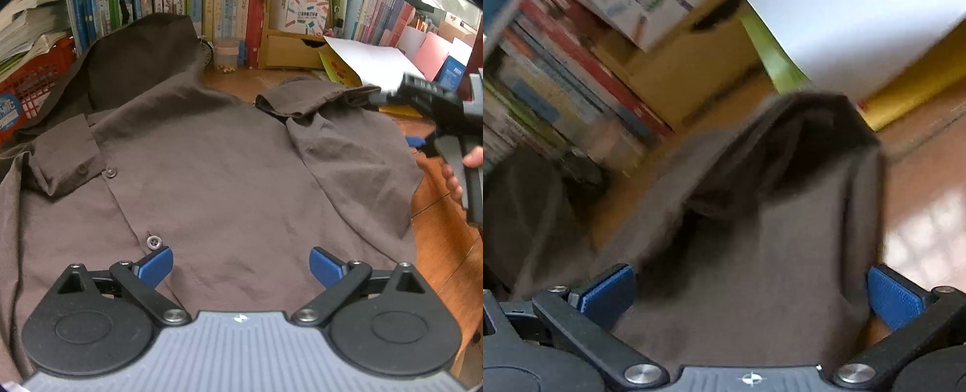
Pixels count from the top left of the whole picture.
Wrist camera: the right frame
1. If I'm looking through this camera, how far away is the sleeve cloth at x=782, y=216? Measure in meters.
0.170 m
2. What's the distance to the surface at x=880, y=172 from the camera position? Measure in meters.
0.177 m
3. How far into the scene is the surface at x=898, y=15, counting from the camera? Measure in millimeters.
176 mm
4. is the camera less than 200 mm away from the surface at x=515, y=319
yes
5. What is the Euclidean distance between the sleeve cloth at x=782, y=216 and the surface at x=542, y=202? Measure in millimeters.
315 mm
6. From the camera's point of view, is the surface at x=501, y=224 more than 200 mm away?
yes
